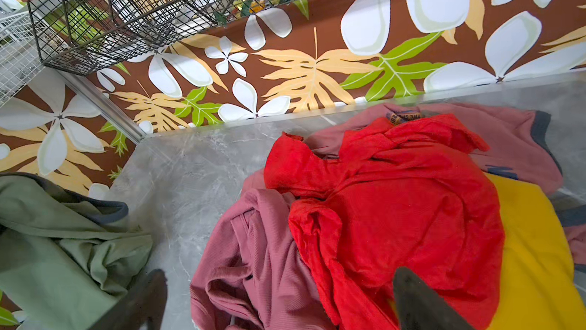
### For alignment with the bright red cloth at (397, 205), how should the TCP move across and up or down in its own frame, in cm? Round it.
13 to the right; 9 down

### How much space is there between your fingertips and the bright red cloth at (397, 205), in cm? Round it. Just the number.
21

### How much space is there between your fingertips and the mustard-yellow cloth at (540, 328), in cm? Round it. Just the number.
29

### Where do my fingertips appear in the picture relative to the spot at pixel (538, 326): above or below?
above

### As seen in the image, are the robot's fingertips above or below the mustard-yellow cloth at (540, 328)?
above

